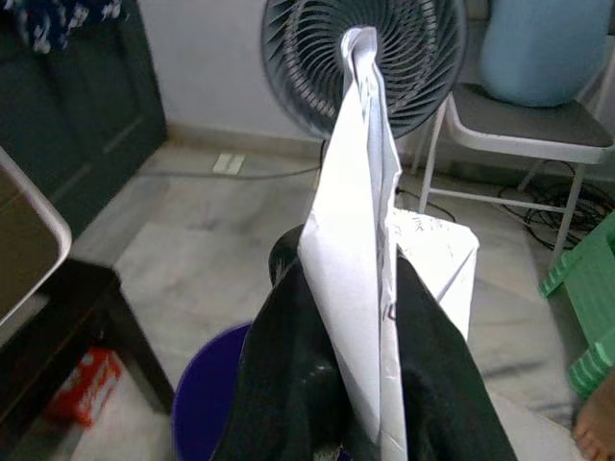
**Question:** Quick one: the point at <426, 63> nearer the lens than the point at <96, 425>?
**Answer:** yes

**Question:** In three-dimensional space, how far apart are the point at <320, 206> and the point at <96, 425>? Give it in centimetres. Use a full sentence.
**Answer:** The estimated distance from the point at <96, 425> to the point at <320, 206> is 93.4cm.

**Question:** What's the camera depth reading for the point at <538, 282>? Give it in centimetres. Use a full sentence.
**Answer:** The depth of the point at <538, 282> is 104.9cm.

**Question:** What's the depth to the point at <598, 276>? Give it in centimetres. Use a full sentence.
**Answer:** From the viewpoint of this photo, the point at <598, 276> is 85.1cm away.

**Question:** Range to the point at <320, 206>? Give it in centimetres. Use a full sentence.
**Answer:** Along the camera's viewing axis, the point at <320, 206> is 6.1cm out.

**Question:** How far apart, point to point, are the point at <538, 282> and the point at <159, 401>? Give it in centimetres. Use a full sentence.
**Answer:** The direct distance between the point at <538, 282> and the point at <159, 401> works out to 97.5cm.

**Question:** What is the Euclidean distance between the point at <323, 97> and the point at <598, 276>? Give it in centimetres. Use a full sentence.
**Answer:** Between the point at <323, 97> and the point at <598, 276>, the distance is 74.5cm.

**Question:** Tell me how far into the scene the point at <323, 97> sits, measured from the camera. Give it in centimetres. Use a full sentence.
**Answer:** The range from the camera to the point at <323, 97> is 53.9cm.

